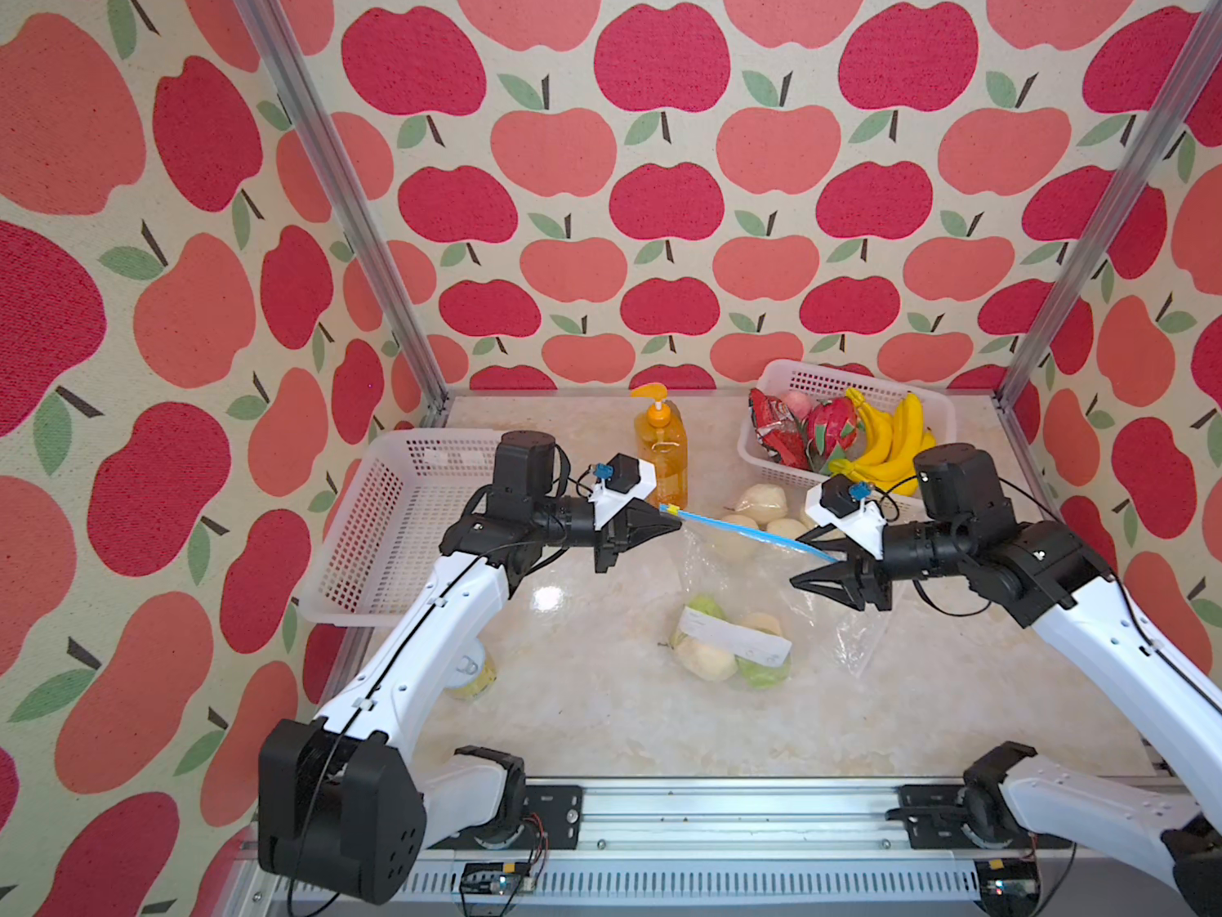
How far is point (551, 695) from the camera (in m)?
0.860
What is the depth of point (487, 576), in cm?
53.8
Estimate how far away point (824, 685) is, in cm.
86.4
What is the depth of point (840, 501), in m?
0.566
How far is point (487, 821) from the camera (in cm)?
63.9
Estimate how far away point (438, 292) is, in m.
1.088
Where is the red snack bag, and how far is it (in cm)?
(774, 426), 101.6 cm
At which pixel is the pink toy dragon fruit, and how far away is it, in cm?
(835, 431), 106.6 cm
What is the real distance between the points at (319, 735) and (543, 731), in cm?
46.2
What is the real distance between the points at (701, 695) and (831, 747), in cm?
18.9
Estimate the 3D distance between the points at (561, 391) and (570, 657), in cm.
59.3
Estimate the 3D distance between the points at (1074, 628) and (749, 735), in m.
0.490
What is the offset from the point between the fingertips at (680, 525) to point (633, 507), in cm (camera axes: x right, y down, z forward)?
-5.2, -2.4, -3.5
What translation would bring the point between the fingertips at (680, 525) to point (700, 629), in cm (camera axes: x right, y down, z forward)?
2.5, 13.2, 2.1
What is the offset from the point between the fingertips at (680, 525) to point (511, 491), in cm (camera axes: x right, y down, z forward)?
-17.2, -4.7, -9.9
